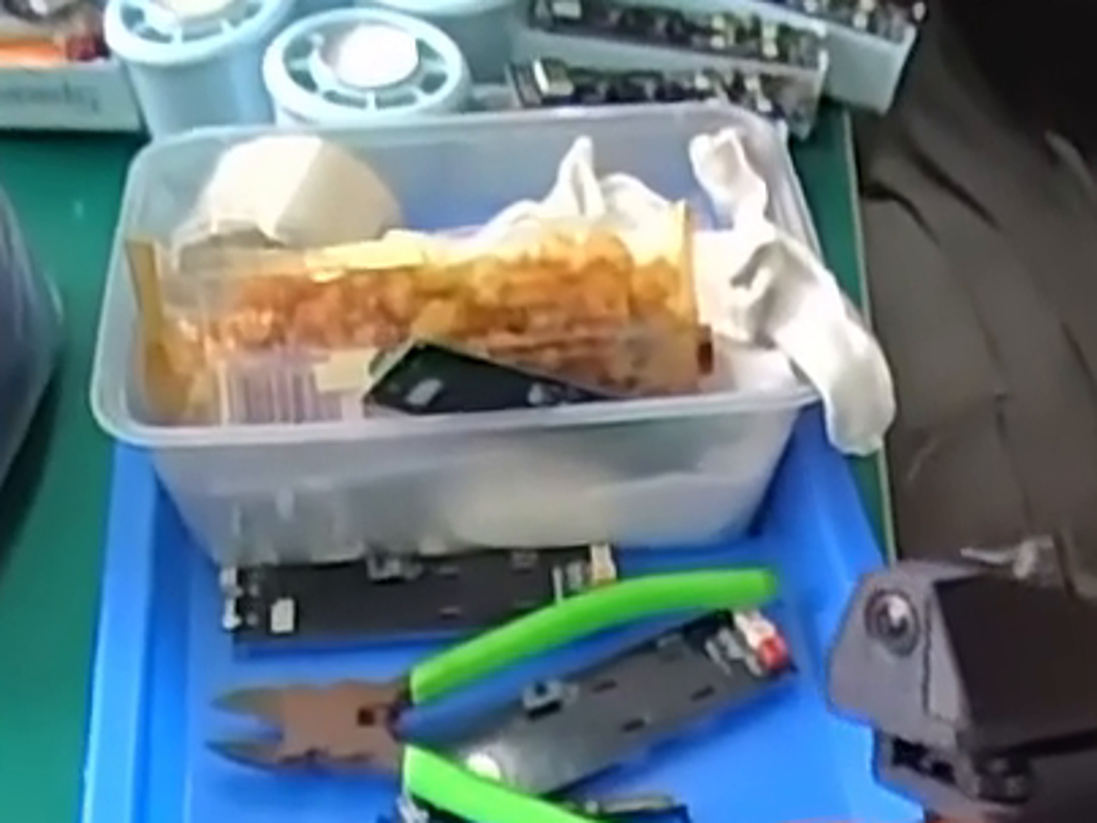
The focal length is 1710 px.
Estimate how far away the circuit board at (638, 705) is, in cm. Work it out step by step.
Opposite edges: (470, 768), (780, 627)
Physical span ≈ 7.5 cm
Span in the image = √((780 - 470)² + (768 - 627)²) = 341 px
Depth = focal length × physical span / span in the image = 1710 × 7.5 / 341 = 37.6 cm
